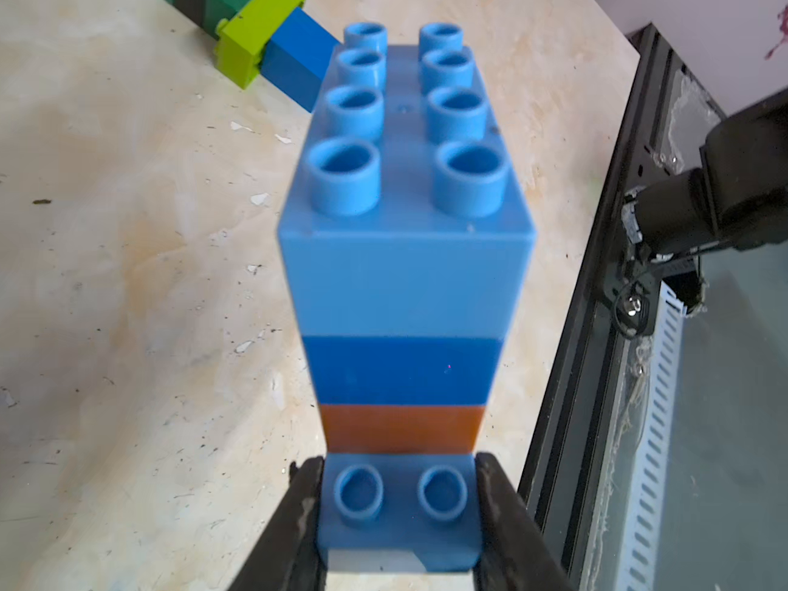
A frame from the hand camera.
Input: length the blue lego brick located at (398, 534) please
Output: 0.030 m
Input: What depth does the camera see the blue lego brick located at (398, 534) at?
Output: 0.075 m
